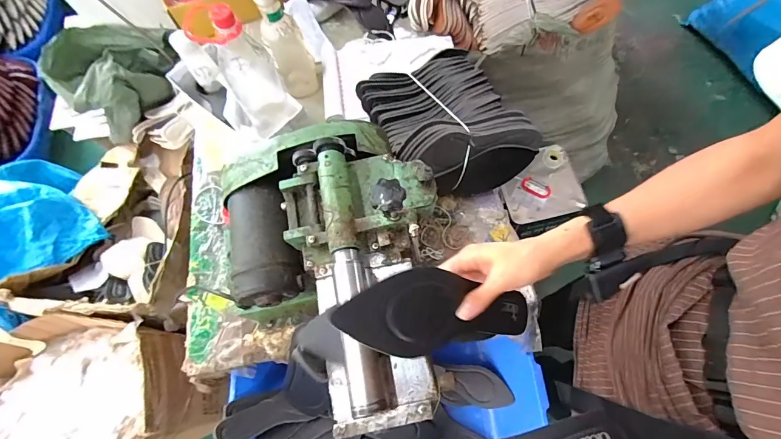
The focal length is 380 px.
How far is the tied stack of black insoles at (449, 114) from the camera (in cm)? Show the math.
Opposite edges: (380, 72), (493, 190)
True size ~ 31.0 cm
Size in the image = sqrt((493 - 380)**2 + (190 - 72)**2) = 163 px
Depth = focal length * true size / size in the image = 380 * 31.0 / 163 = 72.3 cm
